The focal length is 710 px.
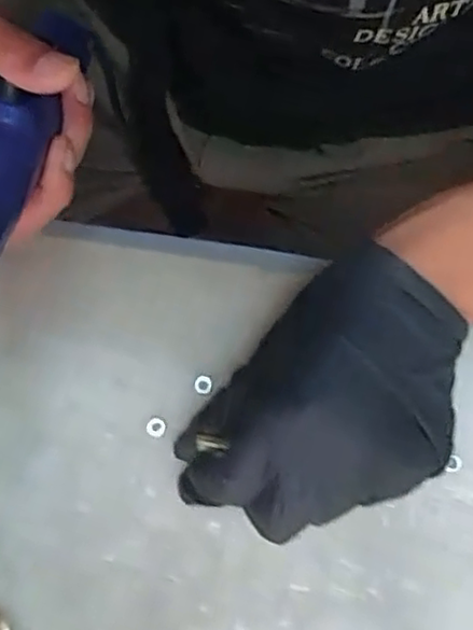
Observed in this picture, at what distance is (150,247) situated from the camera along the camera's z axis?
0.36 m

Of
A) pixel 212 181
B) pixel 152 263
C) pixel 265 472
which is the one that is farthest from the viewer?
pixel 212 181

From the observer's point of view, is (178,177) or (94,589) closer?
(94,589)

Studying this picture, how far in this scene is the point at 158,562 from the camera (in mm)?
330

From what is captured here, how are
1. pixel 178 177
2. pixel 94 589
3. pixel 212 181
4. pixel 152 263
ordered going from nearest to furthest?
pixel 94 589 < pixel 152 263 < pixel 212 181 < pixel 178 177

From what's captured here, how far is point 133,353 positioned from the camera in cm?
34.5

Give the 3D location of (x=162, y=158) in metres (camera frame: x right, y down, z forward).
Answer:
(-0.066, -0.139, 0.614)

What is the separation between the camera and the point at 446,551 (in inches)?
13.15

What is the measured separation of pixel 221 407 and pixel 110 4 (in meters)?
0.31

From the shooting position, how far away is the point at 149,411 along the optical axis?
1.101 feet

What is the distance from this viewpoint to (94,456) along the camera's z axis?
333 mm

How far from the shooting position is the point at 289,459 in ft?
0.90

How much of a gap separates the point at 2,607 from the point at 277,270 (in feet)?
0.66

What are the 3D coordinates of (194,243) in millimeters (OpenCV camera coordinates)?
(-22, -37, 365)

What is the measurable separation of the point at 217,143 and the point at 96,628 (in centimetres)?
32.6

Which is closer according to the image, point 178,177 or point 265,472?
point 265,472

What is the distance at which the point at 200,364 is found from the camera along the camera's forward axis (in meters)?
0.34

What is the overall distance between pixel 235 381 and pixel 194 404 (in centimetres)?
2.9

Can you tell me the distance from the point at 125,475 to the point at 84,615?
0.06 metres

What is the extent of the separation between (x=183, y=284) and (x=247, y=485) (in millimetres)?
116

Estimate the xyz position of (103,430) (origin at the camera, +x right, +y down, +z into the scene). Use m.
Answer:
(-0.063, 0.054, 0.335)

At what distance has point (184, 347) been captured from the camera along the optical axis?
345 millimetres
